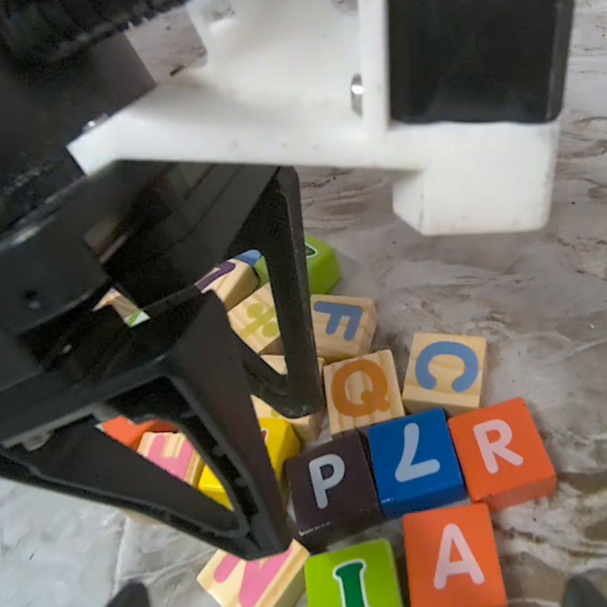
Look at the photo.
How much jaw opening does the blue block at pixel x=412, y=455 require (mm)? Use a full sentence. A gripper closing on the blue block at pixel x=412, y=455 needs an opening of about 30 mm.
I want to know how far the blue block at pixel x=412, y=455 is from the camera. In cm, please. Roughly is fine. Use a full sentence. The camera is separated from the blue block at pixel x=412, y=455 by 21 cm.
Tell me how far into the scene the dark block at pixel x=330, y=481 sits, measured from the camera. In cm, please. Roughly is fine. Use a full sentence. In this image, the depth of the dark block at pixel x=330, y=481 is roughly 21 cm.
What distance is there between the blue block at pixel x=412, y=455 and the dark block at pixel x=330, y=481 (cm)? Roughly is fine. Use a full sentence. The blue block at pixel x=412, y=455 and the dark block at pixel x=330, y=481 are 3 cm apart.
